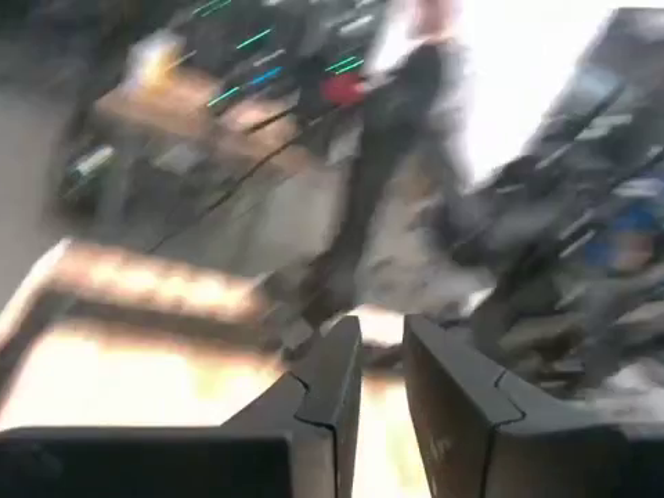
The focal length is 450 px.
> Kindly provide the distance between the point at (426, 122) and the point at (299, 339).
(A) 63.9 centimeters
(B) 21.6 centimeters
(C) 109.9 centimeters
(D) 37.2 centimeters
D
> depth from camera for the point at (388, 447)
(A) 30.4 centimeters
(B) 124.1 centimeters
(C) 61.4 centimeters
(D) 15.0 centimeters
C
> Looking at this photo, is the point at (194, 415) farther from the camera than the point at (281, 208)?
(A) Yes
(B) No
B
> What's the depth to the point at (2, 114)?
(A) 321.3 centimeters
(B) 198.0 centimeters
A
